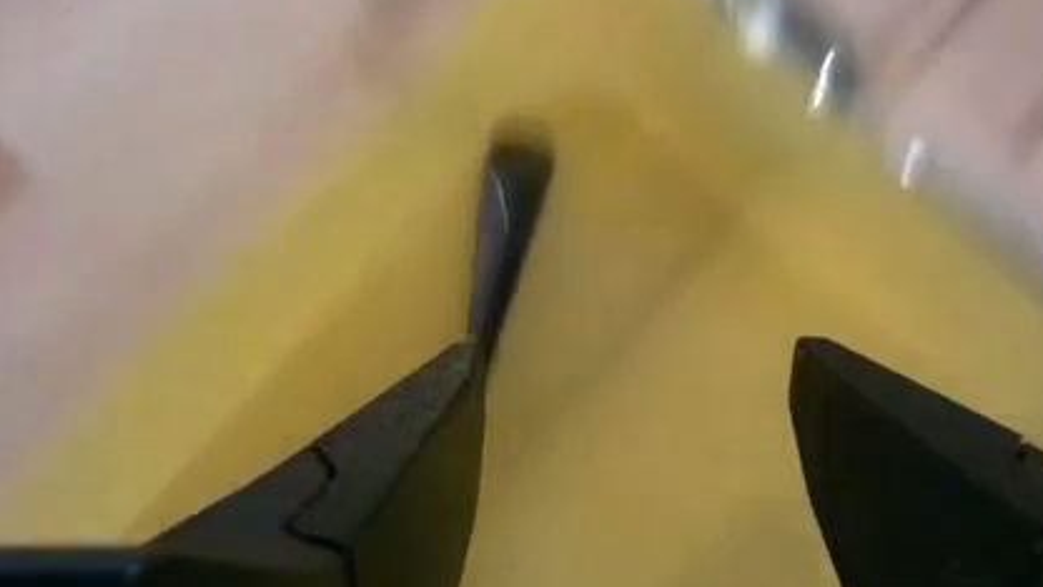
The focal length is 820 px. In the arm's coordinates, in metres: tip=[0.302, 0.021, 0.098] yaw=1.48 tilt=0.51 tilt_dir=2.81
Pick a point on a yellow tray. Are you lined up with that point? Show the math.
Yellow tray: pixel (735, 237)
Where the gripper would land: (551, 361)
Gap right in the picture ≈ 0.053 m
Gap up in the picture ≈ 0.035 m
Picture right, in the arm's axes = (cos(yaw), sin(yaw)) = (cos(1.48), sin(1.48)) = (0.091, 0.996)
Picture up, in the arm's axes = (-sin(yaw), cos(yaw)) = (-0.996, 0.091)
Move = gap right × picture right + gap up × picture up = 0.053 × (0.091, 0.996) + 0.035 × (-0.996, 0.091) = (-0.030, 0.056) m
Goal = tip + move = (0.302, 0.021) + (-0.030, 0.056) = (0.272, 0.077) m
Length of the move = √((-0.030)² + 0.056²) = 0.064 m
Lined up (within 0.02 m)? 0.064 ≥ 0.02, so no
